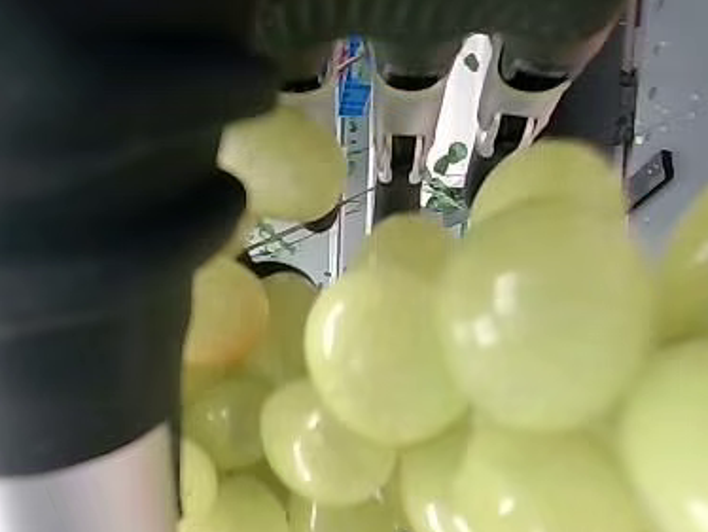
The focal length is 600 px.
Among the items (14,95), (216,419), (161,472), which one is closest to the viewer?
(14,95)

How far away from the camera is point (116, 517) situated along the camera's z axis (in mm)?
67

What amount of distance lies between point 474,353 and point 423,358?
0.43 inches

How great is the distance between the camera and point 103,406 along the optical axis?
0.205 feet

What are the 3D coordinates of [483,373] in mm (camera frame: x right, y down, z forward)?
(17, 14, 79)

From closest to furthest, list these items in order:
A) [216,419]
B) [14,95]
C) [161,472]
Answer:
[14,95]
[161,472]
[216,419]

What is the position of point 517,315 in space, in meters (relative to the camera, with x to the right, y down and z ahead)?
(0.021, 0.006, 0.076)

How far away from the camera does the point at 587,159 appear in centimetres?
13.2

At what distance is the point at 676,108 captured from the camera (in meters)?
0.716

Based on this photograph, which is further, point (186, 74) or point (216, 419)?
point (216, 419)

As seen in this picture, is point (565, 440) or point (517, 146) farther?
point (517, 146)

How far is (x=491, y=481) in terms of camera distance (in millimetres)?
86

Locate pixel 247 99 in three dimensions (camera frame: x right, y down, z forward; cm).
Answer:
(-1.1, -1.7, 6.6)

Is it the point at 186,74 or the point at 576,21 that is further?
the point at 576,21

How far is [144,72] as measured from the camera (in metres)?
0.055

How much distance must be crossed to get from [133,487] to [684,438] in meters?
0.066

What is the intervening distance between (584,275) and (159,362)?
5.2cm

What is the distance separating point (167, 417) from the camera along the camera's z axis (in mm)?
70

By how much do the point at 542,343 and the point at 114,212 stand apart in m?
0.052

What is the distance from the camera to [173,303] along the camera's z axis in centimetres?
6.5

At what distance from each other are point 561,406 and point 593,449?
0.010 meters

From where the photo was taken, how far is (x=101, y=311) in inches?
2.31
